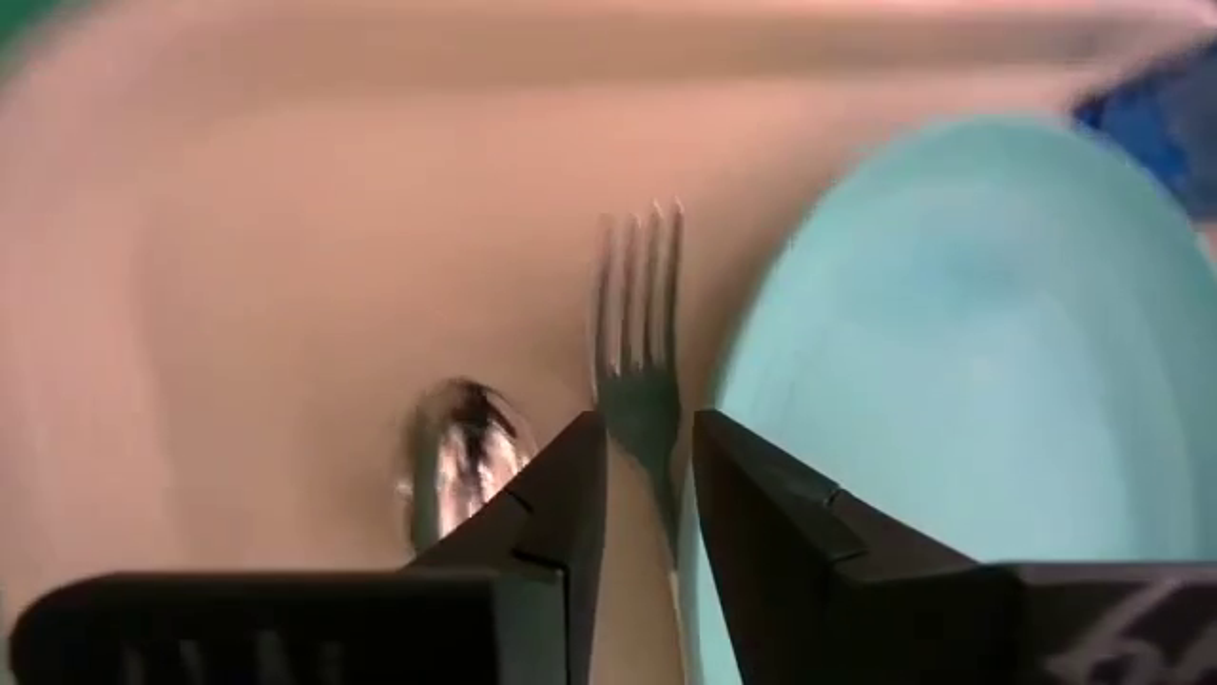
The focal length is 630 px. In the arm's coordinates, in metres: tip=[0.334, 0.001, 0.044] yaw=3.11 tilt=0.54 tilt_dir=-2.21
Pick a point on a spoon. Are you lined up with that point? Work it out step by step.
Spoon: pixel (457, 467)
Going straight down, the gripper lands at: (581, 429)
Error right in the image ≈ -0.032 m
Error up in the image ≈ -0.007 m
Image right, in the arm's axes = (cos(yaw), sin(yaw)) = (cos(3.11), sin(3.11)) = (-1.000, 0.032)
Image up, in the arm's axes = (-sin(yaw), cos(yaw)) = (-0.032, -1.000)
Move = error right × image right + error up × image up = -0.032 × (-1.000, 0.032) + (-0.007) × (-0.032, -1.000) = (0.032, 0.006) m
New position = tip + move = (0.334, 0.001) + (0.032, 0.006) = (0.366, 0.007) m
Length of the move = √(0.032² + 0.006²) = 0.033 m
Lined up (within 0.02 m)? 0.033 ≥ 0.02, so no
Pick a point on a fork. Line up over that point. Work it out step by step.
Fork: pixel (637, 326)
Going straight down, the gripper lands at: (581, 429)
Error right in the image ≈ 0.016 m
Error up in the image ≈ 0.027 m
Image right, in the arm's axes = (cos(yaw), sin(yaw)) = (cos(3.11), sin(3.11)) = (-1.000, 0.032)
Image up, in the arm's axes = (-sin(yaw), cos(yaw)) = (-0.032, -1.000)
Move = error right × image right + error up × image up = 0.016 × (-1.000, 0.032) + 0.027 × (-0.032, -1.000) = (-0.017, -0.026) m
New position = tip + move = (0.334, 0.001) + (-0.017, -0.026) = (0.317, -0.025) m
Length of the move = √((-0.017)² + (-0.026)²) = 0.031 m
Lined up already (within 0.02 m)? 0.031 ≥ 0.02, so no
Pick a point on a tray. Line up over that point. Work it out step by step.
Tray: pixel (286, 227)
Going straight down, the gripper lands at: (581, 429)
Error right in the image ≈ -0.068 m
Error up in the image ≈ 0.044 m
Image right, in the arm's axes = (cos(yaw), sin(yaw)) = (cos(3.11), sin(3.11)) = (-1.000, 0.032)
Image up, in the arm's axes = (-sin(yaw), cos(yaw)) = (-0.032, -1.000)
Move = error right × image right + error up × image up = -0.068 × (-1.000, 0.032) + 0.044 × (-0.032, -1.000) = (0.067, -0.046) m
New position = tip + move = (0.334, 0.001) + (0.067, -0.046) = (0.401, -0.045) m
Length of the move = √(0.067² + (-0.046)²) = 0.081 m
Lined up already (within 0.02 m)? 0.081 ≥ 0.02, so no
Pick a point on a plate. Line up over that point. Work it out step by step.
Plate: pixel (953, 343)
Going straight down, the gripper lands at: (581, 429)
Error right in the image ≈ 0.131 m
Error up in the image ≈ 0.025 m
Image right, in the arm's axes = (cos(yaw), sin(yaw)) = (cos(3.11), sin(3.11)) = (-1.000, 0.032)
Image up, in the arm's axes = (-sin(yaw), cos(yaw)) = (-0.032, -1.000)
Move = error right × image right + error up × image up = 0.131 × (-1.000, 0.032) + 0.025 × (-0.032, -1.000) = (-0.132, -0.021) m
New position = tip + move = (0.334, 0.001) + (-0.132, -0.021) = (0.202, -0.020) m
Length of the move = √((-0.132)² + (-0.021)²) = 0.134 m
Lined up already (within 0.02 m)? 0.134 ≥ 0.02, so no
